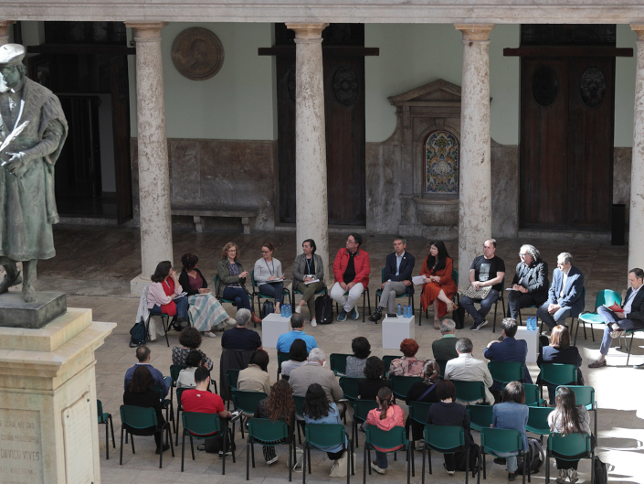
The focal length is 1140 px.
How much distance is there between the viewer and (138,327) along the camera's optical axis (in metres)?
14.1

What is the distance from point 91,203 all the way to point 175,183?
7.91 feet

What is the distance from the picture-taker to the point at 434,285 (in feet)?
48.0

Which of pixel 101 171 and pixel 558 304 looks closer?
pixel 558 304

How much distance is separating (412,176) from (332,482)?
9.72 m

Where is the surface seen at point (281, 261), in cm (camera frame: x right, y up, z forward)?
(-64, -30, 1796)

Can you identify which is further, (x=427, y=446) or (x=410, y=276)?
(x=410, y=276)

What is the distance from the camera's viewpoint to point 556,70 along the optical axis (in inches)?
739

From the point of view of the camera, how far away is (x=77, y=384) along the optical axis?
767 cm

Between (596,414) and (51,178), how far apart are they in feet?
20.8

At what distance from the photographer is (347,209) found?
20.0 m

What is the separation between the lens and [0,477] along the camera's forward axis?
7.53 metres

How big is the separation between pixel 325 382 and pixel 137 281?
6.31m

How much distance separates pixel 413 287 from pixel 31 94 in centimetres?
814

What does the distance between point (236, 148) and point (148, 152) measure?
4275 mm

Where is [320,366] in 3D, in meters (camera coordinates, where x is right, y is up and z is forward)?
(-0.02, -1.20, 10.93)

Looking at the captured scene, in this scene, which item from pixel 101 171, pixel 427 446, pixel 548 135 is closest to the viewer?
pixel 427 446

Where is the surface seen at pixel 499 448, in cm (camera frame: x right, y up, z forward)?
(156, -182, 999)

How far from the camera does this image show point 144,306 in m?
14.2

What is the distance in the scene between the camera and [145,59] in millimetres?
15533

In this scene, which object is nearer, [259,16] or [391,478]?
[391,478]

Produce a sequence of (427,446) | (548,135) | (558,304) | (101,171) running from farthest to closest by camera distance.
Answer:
(101,171)
(548,135)
(558,304)
(427,446)

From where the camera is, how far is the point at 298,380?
35.5ft
